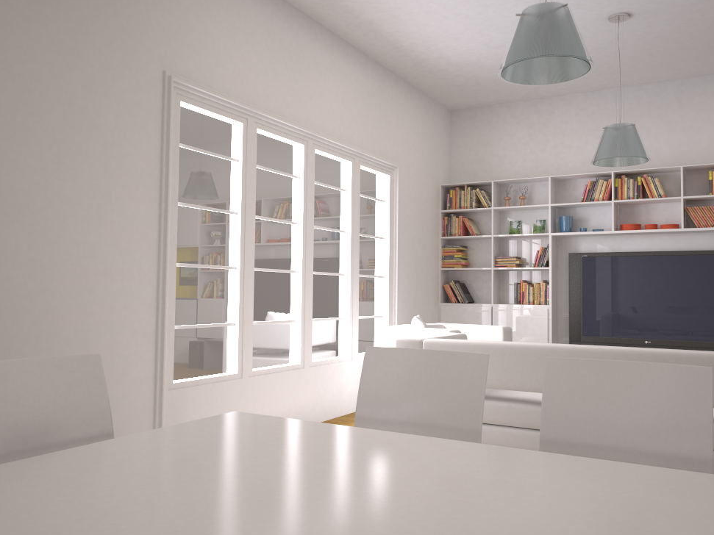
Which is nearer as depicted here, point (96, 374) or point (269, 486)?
point (269, 486)

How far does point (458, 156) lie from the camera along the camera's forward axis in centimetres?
836

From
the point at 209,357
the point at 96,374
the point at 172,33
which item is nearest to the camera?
the point at 96,374

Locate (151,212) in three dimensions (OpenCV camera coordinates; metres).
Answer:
(-1.27, -0.34, 4.04)

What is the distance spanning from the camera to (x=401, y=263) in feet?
23.3

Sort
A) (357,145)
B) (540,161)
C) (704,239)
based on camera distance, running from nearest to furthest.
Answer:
(357,145) → (704,239) → (540,161)

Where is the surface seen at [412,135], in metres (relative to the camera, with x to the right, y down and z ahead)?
(0.63, -1.50, 7.39)

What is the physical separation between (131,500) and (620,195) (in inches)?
268

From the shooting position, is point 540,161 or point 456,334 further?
point 540,161

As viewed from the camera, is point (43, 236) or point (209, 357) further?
point (209, 357)

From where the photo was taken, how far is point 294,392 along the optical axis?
534cm

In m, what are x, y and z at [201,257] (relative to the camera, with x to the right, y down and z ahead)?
(-1.07, -0.07, 4.49)

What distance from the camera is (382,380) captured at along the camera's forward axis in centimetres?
237

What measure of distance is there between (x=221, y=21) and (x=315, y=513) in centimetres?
415

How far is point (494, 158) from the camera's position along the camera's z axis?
320 inches

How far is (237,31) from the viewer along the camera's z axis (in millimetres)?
4753

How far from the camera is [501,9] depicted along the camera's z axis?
5406 mm

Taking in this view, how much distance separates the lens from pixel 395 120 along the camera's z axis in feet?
23.0

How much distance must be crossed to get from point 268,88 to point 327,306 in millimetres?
1979

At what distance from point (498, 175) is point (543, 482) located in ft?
22.9

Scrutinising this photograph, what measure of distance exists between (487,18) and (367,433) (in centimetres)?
468

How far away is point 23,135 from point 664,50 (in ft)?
18.7

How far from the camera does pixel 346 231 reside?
6.19 metres
